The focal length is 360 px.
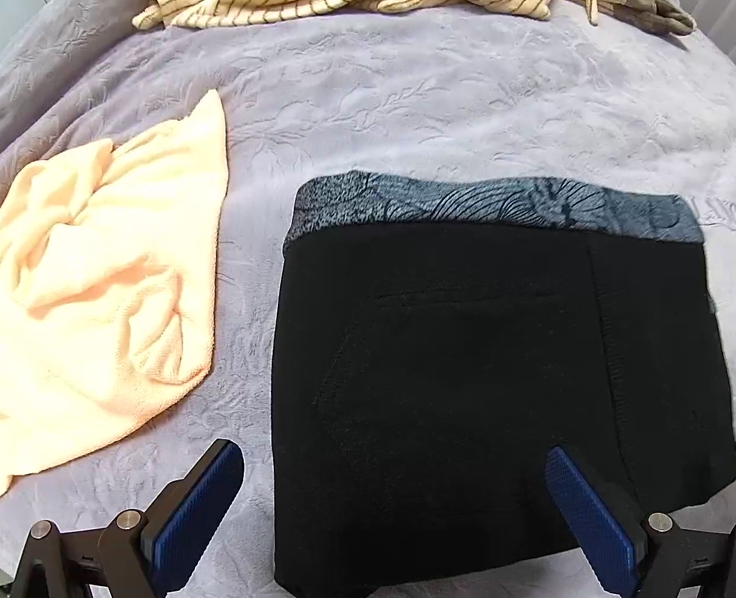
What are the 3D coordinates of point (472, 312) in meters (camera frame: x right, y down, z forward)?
(0.046, 0.006, 0.158)

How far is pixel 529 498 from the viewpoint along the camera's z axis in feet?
0.429

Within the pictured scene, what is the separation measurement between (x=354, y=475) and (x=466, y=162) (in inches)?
8.82

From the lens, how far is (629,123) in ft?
0.846

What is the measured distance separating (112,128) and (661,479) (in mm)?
527

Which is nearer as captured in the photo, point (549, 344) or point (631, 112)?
point (549, 344)

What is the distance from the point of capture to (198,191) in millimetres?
243

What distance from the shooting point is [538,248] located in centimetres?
16.7

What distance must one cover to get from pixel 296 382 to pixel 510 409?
0.094 meters

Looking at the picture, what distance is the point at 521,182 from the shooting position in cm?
17.2

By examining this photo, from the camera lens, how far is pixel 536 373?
0.149m

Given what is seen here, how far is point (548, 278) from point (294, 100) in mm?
245

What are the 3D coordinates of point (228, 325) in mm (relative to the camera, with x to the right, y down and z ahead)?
(-85, 15, 211)

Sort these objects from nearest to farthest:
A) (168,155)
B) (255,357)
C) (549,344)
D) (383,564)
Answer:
(383,564), (549,344), (255,357), (168,155)

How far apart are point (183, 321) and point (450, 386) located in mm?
162

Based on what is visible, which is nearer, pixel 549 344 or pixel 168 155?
pixel 549 344

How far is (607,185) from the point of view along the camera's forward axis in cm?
24.8

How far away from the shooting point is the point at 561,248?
167 millimetres

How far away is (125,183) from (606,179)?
0.405 metres

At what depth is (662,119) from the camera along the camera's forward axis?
258 millimetres

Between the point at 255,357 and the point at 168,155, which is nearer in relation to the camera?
the point at 255,357

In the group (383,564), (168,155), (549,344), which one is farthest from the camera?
(168,155)

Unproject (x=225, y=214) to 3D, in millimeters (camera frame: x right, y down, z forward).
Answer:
(-100, -61, 239)
